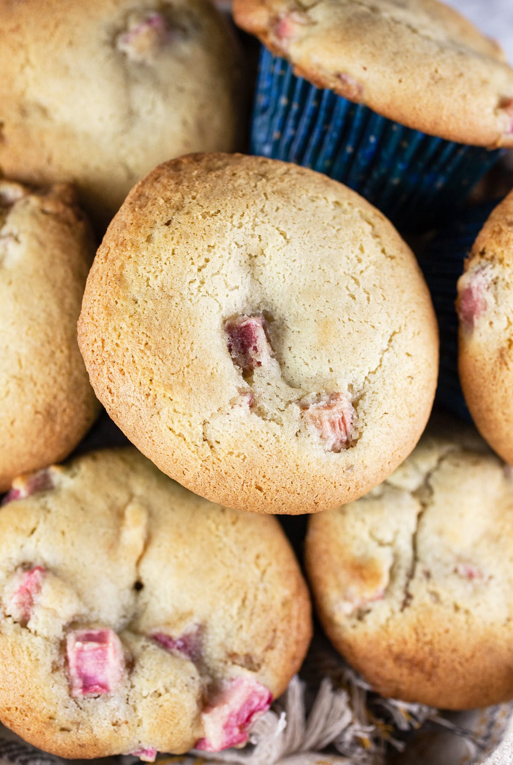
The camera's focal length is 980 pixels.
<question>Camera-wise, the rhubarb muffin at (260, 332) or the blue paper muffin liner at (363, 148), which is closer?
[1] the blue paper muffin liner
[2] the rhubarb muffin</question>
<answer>[2] the rhubarb muffin</answer>
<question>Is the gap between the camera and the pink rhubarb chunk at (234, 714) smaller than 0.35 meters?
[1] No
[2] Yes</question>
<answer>[2] Yes</answer>
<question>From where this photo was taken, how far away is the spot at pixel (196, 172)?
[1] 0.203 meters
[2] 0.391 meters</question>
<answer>[1] 0.203 meters</answer>
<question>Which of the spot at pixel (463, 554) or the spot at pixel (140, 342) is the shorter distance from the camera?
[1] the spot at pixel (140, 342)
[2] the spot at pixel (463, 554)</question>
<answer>[1] the spot at pixel (140, 342)</answer>
